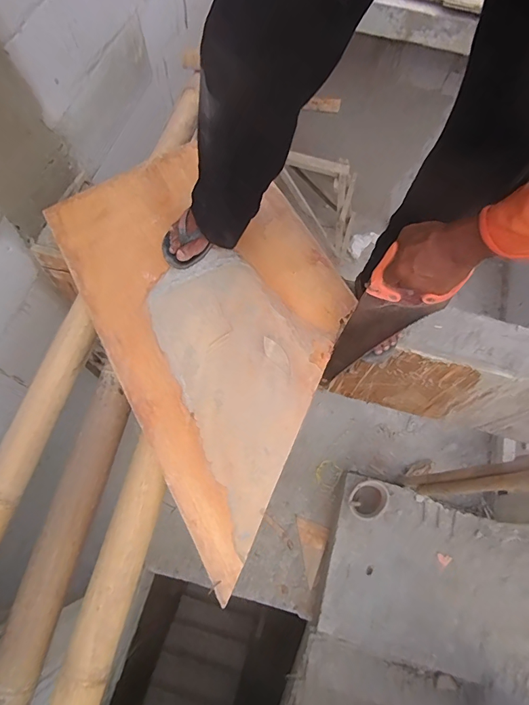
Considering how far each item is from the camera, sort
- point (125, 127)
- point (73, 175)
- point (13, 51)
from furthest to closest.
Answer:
point (125, 127) → point (73, 175) → point (13, 51)

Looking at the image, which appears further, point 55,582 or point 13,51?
point 13,51

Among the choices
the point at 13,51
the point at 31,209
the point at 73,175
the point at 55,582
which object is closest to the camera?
the point at 55,582

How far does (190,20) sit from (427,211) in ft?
4.526

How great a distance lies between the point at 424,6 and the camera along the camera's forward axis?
2082 mm

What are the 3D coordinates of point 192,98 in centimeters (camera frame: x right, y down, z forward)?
(-19.1, -67.7, 105.3)

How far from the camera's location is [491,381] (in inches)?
36.20

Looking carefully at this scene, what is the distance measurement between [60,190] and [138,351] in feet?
1.810

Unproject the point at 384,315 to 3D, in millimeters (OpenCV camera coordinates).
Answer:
(202, -62, 663)

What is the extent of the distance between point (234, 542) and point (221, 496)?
0.080 meters

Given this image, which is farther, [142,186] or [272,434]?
[142,186]

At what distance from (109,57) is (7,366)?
2.870 feet

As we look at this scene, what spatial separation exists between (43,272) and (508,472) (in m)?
1.955

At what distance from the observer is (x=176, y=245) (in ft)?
2.750

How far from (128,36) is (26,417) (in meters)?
1.096

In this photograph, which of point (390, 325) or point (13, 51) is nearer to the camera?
point (390, 325)

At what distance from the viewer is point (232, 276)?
853 mm

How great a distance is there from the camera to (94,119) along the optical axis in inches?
42.84

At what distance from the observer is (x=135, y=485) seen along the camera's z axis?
0.719 m

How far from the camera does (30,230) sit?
95.6cm

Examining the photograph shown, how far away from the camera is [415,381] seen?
102.1cm

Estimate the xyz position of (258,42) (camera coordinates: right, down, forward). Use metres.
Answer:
(-0.008, -0.376, 0.479)

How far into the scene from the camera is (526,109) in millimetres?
455
